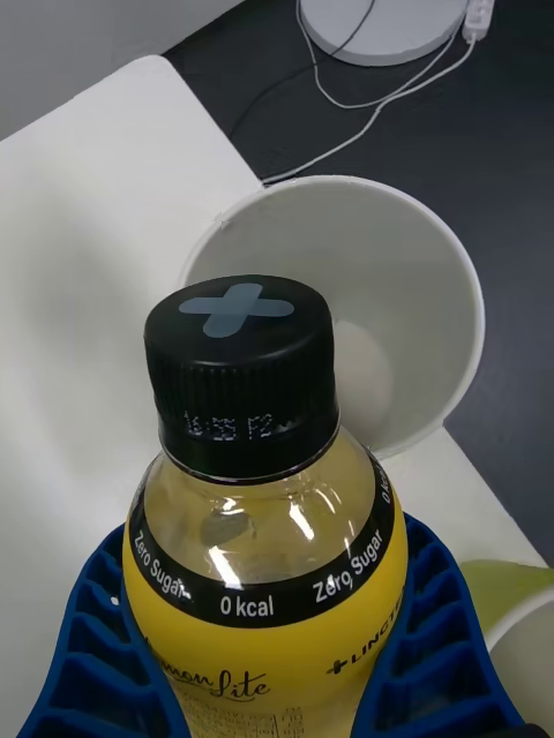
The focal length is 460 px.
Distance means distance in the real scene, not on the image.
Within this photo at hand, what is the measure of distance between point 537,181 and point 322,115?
2.269ft

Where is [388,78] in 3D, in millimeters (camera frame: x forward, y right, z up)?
(1476, 381, 967)

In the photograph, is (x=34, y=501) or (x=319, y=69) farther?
(x=319, y=69)

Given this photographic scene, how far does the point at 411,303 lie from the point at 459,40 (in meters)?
1.581

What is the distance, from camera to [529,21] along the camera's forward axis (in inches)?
57.57

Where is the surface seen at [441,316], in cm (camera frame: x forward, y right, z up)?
(34.5, 12.9, 4.3)

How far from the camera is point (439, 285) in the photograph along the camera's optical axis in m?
0.339

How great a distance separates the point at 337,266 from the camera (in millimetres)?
427

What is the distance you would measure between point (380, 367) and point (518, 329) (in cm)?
90.3

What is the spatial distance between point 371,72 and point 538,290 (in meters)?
0.908

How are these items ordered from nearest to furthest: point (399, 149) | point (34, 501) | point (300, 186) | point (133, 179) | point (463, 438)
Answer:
point (300, 186)
point (34, 501)
point (133, 179)
point (463, 438)
point (399, 149)

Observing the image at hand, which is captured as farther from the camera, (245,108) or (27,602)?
(245,108)

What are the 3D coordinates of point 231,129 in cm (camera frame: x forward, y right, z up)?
(150.5, -13.7, 81.1)

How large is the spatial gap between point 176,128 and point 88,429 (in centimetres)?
42.7

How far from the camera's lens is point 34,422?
551 millimetres

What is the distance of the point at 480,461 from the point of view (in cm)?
115.2

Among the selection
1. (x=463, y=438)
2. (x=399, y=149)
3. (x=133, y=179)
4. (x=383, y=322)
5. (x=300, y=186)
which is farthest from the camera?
(x=399, y=149)

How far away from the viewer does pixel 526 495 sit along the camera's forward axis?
1115mm

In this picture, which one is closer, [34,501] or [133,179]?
[34,501]

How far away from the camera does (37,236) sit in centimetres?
61.4

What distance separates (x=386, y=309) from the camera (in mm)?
448

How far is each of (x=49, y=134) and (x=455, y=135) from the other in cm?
122.2

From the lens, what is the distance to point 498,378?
1.196m
